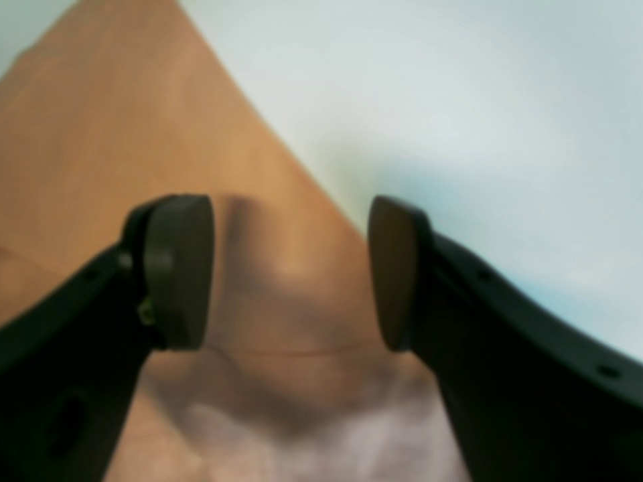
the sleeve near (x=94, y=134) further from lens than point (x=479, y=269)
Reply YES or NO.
YES
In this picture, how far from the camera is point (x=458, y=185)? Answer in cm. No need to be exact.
About 14 cm from the camera.
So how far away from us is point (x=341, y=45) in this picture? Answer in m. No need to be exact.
Around 0.16 m.
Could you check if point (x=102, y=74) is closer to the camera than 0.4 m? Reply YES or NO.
YES
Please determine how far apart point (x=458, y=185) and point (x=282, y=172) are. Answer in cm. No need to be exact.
Around 7 cm, point to point.
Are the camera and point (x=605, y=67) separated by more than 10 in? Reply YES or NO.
NO
